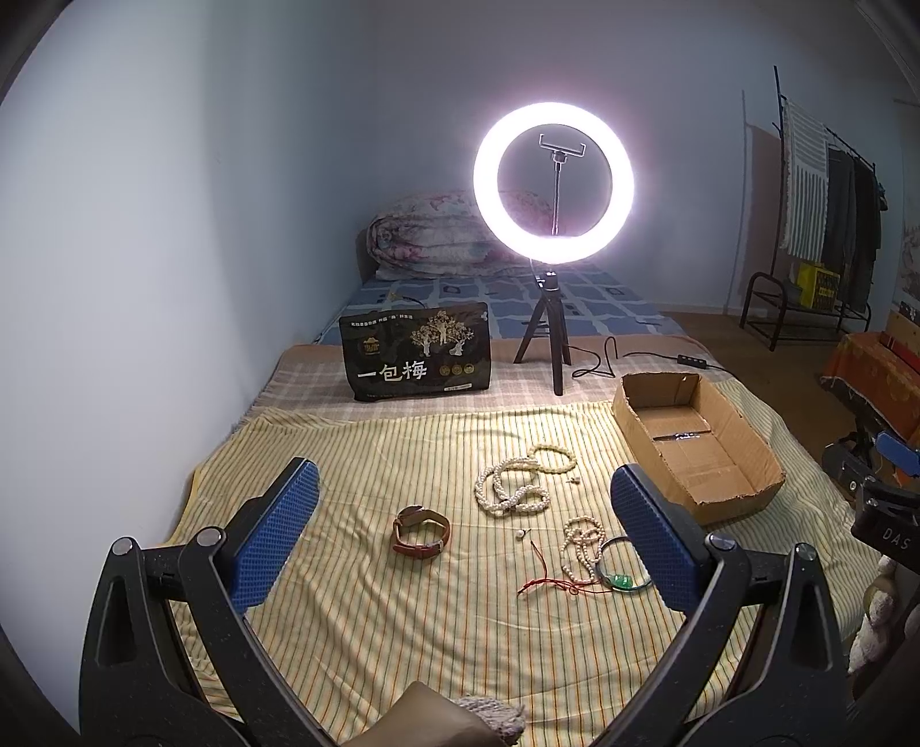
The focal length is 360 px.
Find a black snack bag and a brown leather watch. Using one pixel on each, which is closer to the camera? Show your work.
Black snack bag: pixel (401, 351), depth ≈ 55.8 cm
Brown leather watch: pixel (413, 515), depth ≈ 35.1 cm
Compare the depths: 35.1 < 55.8
Closer: brown leather watch
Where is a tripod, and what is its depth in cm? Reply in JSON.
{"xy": [547, 281], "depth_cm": 56.7}
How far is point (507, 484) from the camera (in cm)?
41.0
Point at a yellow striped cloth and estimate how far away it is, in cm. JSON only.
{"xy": [356, 621], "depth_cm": 25.1}
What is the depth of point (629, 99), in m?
1.340
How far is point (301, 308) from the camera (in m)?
0.789
